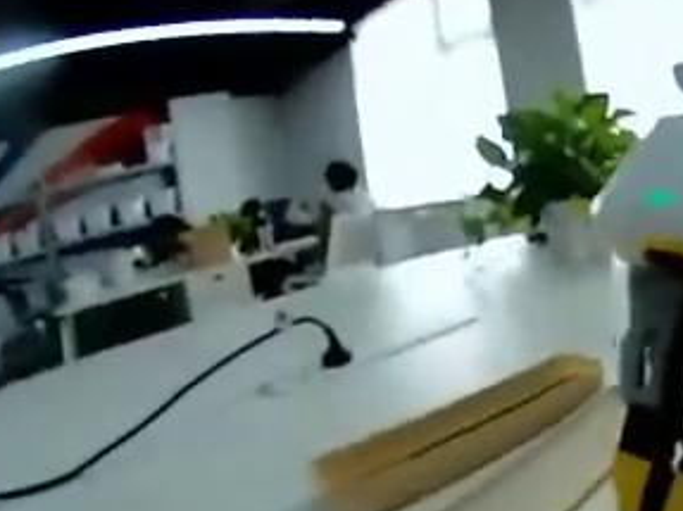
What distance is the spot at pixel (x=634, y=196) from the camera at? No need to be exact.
14 centimeters.
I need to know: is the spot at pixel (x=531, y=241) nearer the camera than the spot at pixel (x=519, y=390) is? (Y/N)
N.
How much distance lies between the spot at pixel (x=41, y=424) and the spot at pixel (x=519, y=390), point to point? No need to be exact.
58 centimeters.
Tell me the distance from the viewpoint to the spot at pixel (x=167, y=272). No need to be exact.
297 centimeters.
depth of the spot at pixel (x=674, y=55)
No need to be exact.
197 centimeters.
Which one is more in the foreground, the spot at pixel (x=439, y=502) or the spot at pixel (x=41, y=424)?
The spot at pixel (x=439, y=502).
